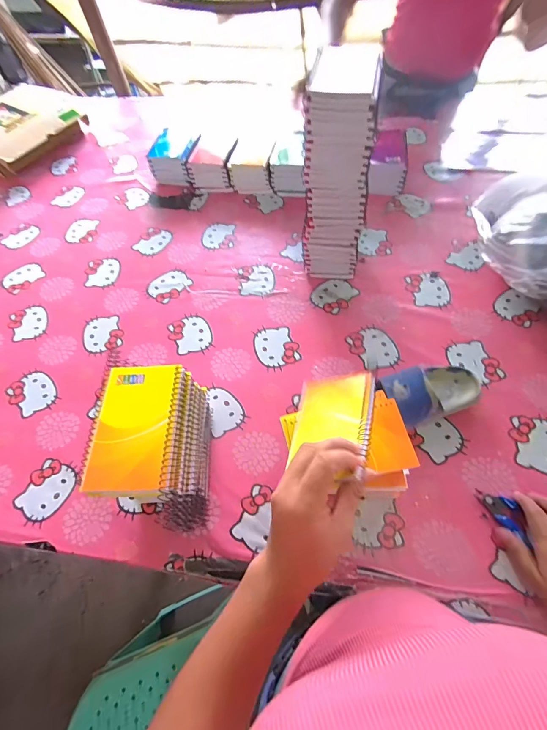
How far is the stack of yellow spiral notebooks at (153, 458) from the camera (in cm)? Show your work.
Endpoints: (173, 364), (173, 529)
Physical size: about 20.1 cm
Apparent size = 529 - 364 = 165 px
Focal length: about 330 px
Distance from the camera = focal length * physical size / apparent size = 330 * 20.1 / 165 = 40.2 cm
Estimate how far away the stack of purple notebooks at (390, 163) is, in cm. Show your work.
Endpoints: (391, 131), (386, 196)
Physical size: about 14.3 cm
Apparent size = sqrt((391 - 386)^2 + (196 - 131)^2) = 65 px
Distance from the camera = focal length * physical size / apparent size = 330 * 14.3 / 65 = 72.6 cm
